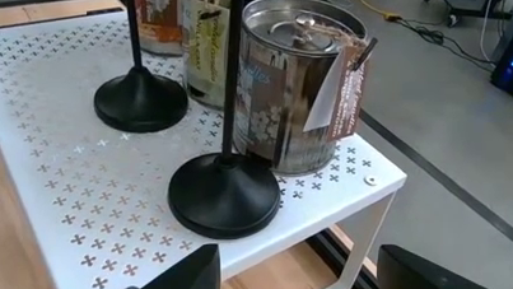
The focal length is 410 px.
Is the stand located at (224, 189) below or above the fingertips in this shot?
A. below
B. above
B. above
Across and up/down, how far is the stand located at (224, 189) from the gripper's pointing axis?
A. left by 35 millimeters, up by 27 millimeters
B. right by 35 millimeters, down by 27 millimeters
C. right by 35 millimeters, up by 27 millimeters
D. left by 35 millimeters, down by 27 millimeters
D. left by 35 millimeters, down by 27 millimeters
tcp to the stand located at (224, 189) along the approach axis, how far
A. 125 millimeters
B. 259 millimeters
A. 125 millimeters
